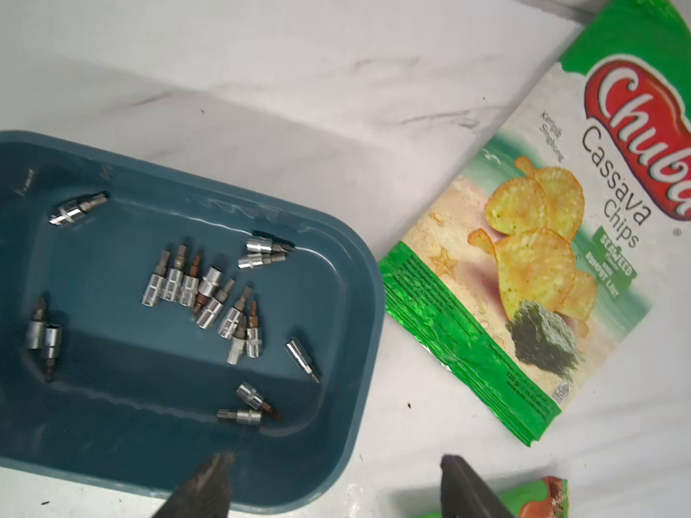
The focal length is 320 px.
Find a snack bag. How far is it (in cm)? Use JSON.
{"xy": [624, 161], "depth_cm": 24.6}
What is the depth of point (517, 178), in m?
0.23
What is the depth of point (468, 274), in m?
0.24
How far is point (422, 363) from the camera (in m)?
0.26
